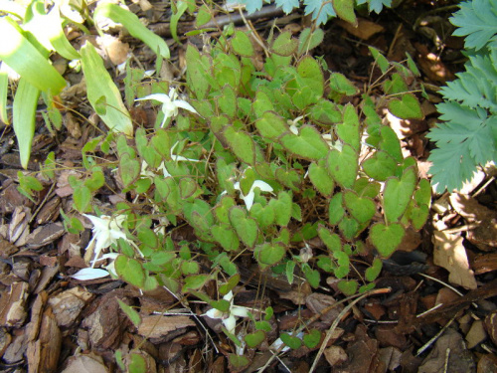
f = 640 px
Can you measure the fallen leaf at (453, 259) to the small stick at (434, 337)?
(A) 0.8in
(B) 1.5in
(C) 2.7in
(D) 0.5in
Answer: (C) 2.7in
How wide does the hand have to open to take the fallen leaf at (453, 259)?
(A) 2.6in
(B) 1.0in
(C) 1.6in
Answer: (B) 1.0in
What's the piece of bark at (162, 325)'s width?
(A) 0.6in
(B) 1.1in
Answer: (A) 0.6in
